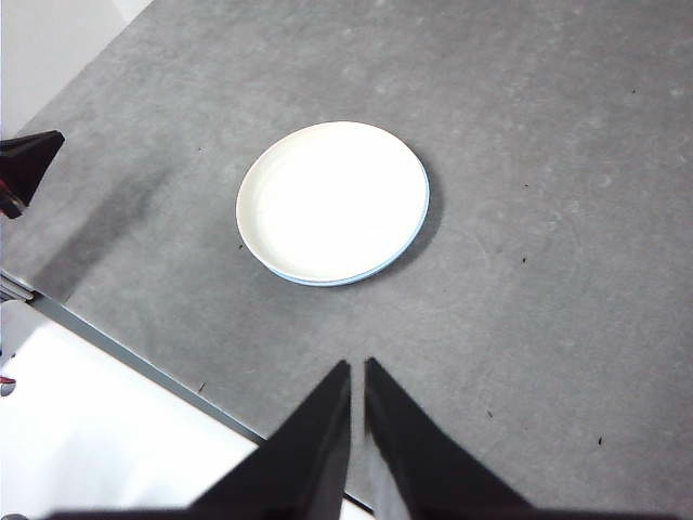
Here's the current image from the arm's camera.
- For the white plate seen at x=332, y=200, is its width over 0.1 metres?
- yes
- So how far away from us is the white plate seen at x=332, y=200 in this picture in metres? Roughly is fine. Tell me briefly.
- Roughly 0.53 metres from the viewpoint.
